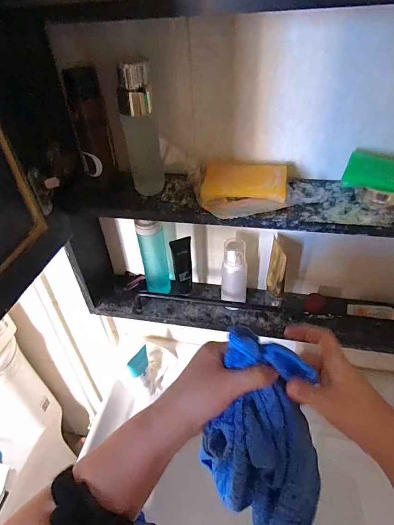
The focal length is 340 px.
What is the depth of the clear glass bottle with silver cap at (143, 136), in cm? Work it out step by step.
Edges: (129, 61), (149, 196)
Actual size ~ 17.8 cm
Size in the image = sqrt((149 - 129)**2 + (196 - 61)**2) = 136 px
Depth = focal length * actual size / size in the image = 340 * 17.8 / 136 = 44.5 cm
